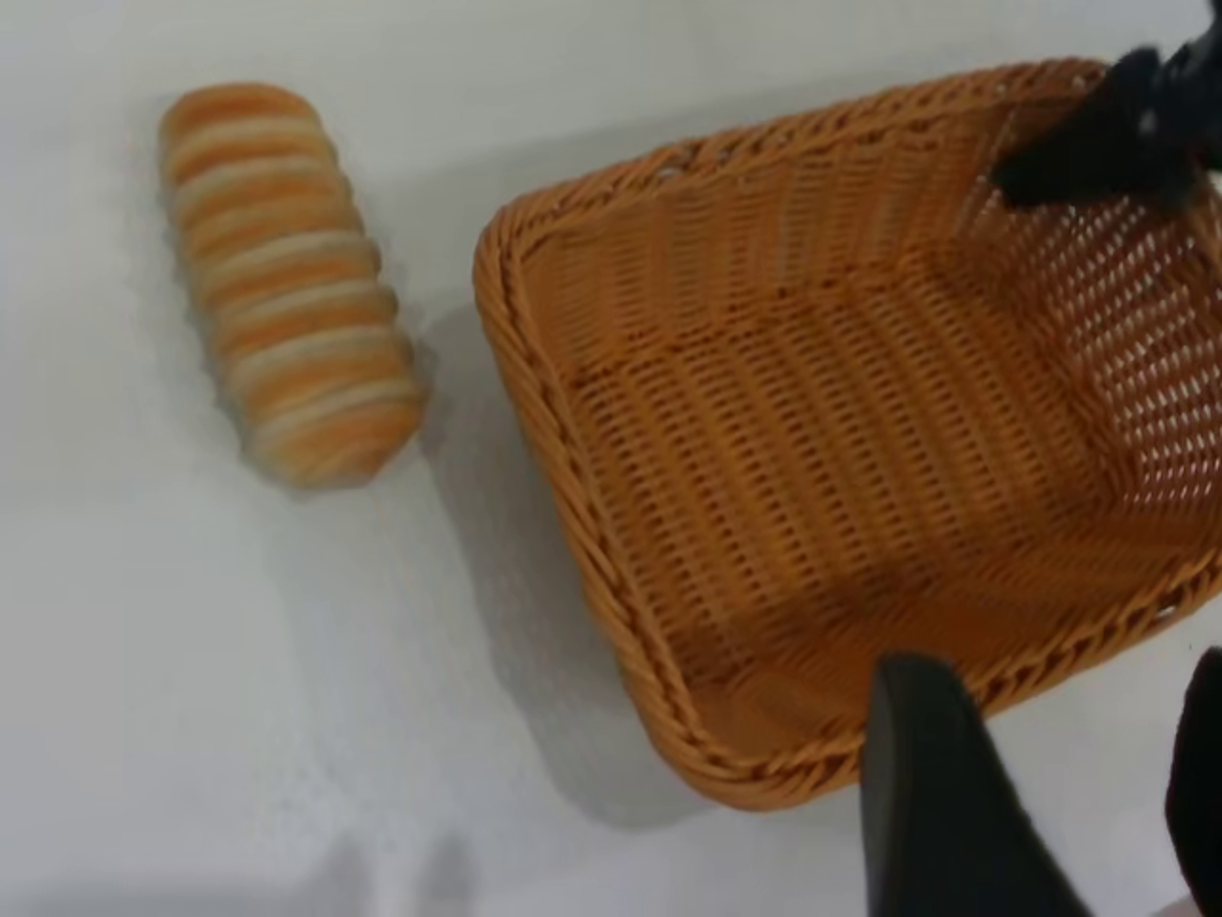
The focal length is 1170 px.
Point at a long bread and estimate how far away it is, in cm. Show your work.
Location: (289, 304)
Endpoints: (221, 86), (353, 483)
Span in the image = sqrt((353 - 221)^2 + (483 - 86)^2) = 418 px
Real span: about 14.4 cm
Distance = focal length * real span / span in the image = 1170 * 14.4 / 418 = 40.3 cm
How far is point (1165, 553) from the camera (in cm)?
42.6
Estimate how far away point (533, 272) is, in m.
0.376
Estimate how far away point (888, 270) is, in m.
0.499
